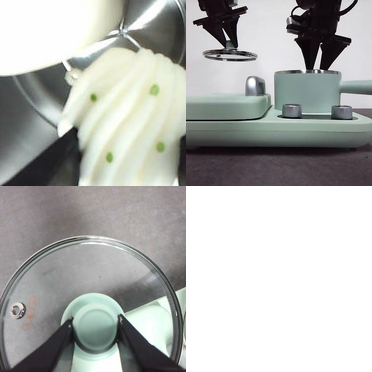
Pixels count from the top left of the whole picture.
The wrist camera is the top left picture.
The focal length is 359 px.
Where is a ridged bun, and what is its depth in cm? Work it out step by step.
Location: (132, 132)
Edges: (62, 112), (180, 146)
Size in pixels = sqrt((180 - 62)^2 + (146 - 112)^2) = 123 px
Real size: about 3.8 cm
Depth = focal length * real size / size in pixels = 359 * 3.8 / 123 = 11.1 cm
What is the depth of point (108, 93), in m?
0.107
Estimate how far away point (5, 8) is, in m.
0.114
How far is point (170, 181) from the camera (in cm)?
10.5
